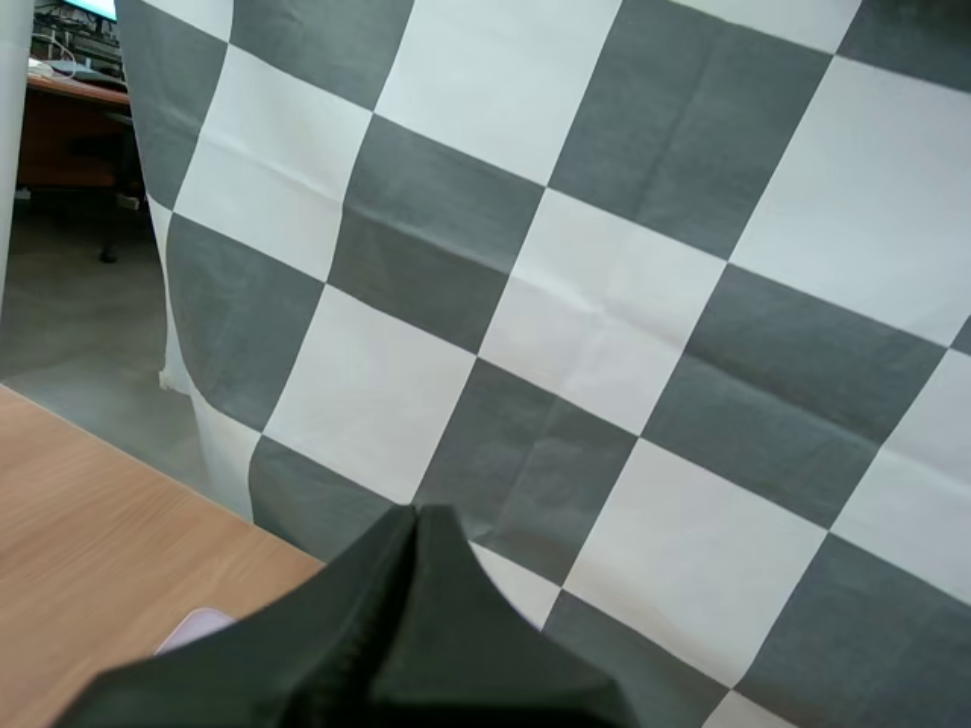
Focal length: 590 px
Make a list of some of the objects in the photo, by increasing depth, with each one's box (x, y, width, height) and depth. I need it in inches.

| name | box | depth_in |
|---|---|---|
| wooden desk | [0, 387, 320, 341] | 18.1 |
| checkered sheet | [118, 0, 853, 728] | 18.2 |
| wooden desk | [27, 74, 102, 34] | 80.5 |

